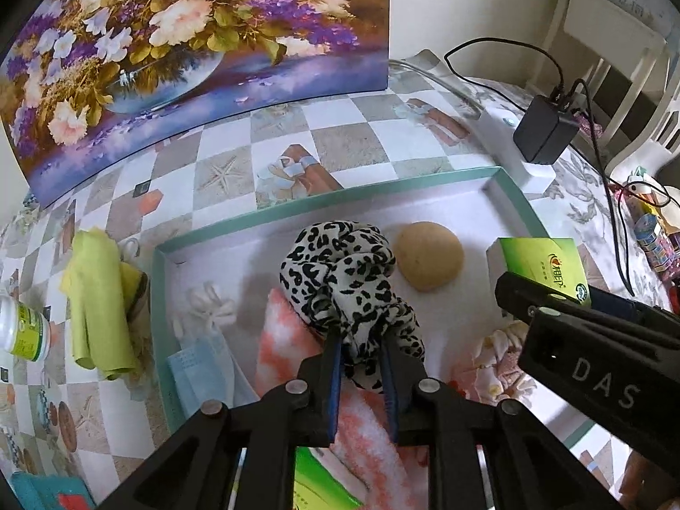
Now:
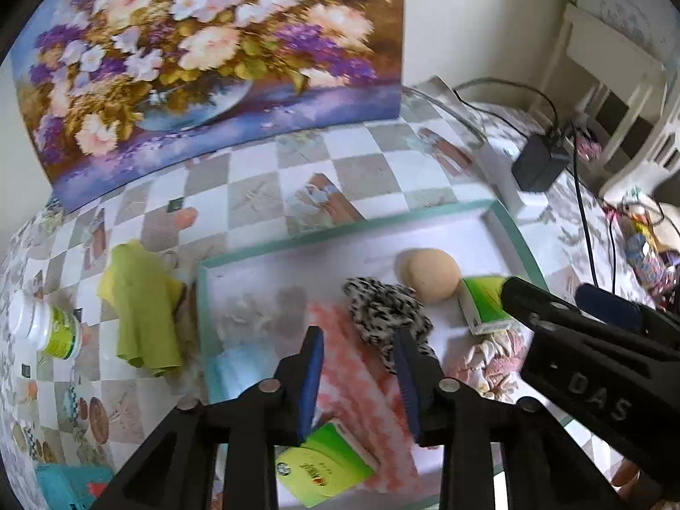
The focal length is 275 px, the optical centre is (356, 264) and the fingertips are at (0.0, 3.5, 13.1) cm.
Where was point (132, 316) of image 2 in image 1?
[81, 312]
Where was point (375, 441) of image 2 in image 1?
[363, 464]
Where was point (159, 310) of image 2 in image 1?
[111, 304]
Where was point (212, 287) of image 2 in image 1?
[170, 276]
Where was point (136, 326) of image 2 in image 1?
[85, 323]
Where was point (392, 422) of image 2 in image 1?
[384, 443]
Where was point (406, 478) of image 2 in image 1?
[402, 506]
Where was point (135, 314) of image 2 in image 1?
[84, 310]
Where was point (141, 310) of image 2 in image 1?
[91, 304]
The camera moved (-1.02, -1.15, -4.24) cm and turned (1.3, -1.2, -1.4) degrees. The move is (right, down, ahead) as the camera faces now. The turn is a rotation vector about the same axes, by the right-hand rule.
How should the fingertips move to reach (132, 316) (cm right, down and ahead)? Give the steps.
In image 1: (81, 312)
Lens distortion: too large to triangulate
Depth by eye ≈ 16.1 cm
Right of the camera ≈ -17.8 cm
Down from the camera ≈ 4.1 cm
From the fingertips = (right, down, depth) - fingertips = (-17.8, 4.1, 16.1) - (0.0, 3.5, 13.1) = (-17.8, 0.6, 3.0) cm
Between the fingers? no
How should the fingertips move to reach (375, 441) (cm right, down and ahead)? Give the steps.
In image 1: (363, 464)
Lens distortion: too large to triangulate
Depth by eye ≈ 14.9 cm
Right of the camera ≈ 1.3 cm
Down from the camera ≈ 11.3 cm
From the fingertips = (right, down, depth) - fingertips = (1.3, 11.3, 14.9) - (0.0, 3.5, 13.1) = (1.3, 7.8, 1.8) cm
Between the fingers? no
